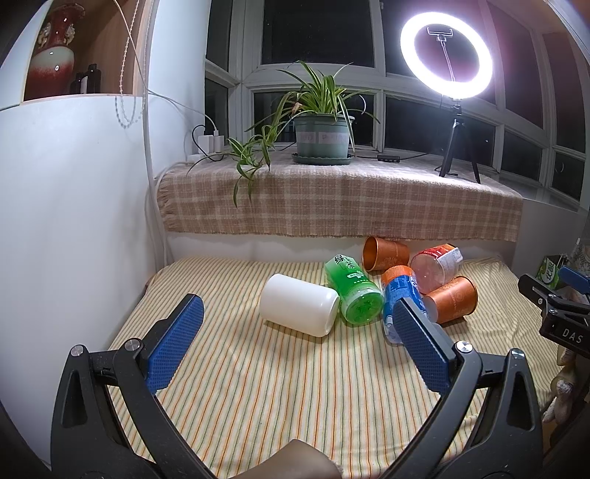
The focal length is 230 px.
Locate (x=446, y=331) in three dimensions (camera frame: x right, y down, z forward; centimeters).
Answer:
(24.3, 15.7, 28.0)

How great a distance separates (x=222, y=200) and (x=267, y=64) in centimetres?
94.6

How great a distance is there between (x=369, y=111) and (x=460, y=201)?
2.762ft

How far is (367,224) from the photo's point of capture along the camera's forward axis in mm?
446

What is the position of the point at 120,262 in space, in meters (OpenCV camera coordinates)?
(-0.349, 0.057, 0.353)

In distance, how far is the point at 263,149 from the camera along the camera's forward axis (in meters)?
0.358

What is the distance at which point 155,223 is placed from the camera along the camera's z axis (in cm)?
46.0

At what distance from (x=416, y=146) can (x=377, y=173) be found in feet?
2.924

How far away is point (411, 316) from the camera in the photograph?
0.284 feet

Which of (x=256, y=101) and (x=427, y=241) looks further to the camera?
(x=256, y=101)

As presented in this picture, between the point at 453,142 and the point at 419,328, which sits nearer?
the point at 419,328

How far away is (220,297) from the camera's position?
0.378m

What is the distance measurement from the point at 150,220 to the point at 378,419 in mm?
560

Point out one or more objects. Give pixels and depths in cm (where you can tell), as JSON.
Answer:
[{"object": "white wall", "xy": [73, 220]}, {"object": "potted plant", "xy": [321, 136], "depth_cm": 47.2}, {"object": "white cup", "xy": [298, 305], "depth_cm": 28.5}, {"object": "tripod", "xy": [455, 130], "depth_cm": 41.6}, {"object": "checked cloth", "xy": [339, 199], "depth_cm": 42.9}, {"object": "striped cloth", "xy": [280, 387], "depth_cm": 22.6}]

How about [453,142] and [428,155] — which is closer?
[453,142]

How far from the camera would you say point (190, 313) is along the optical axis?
92 mm

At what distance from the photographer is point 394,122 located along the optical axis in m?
1.018

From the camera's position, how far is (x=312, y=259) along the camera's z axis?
0.491 m
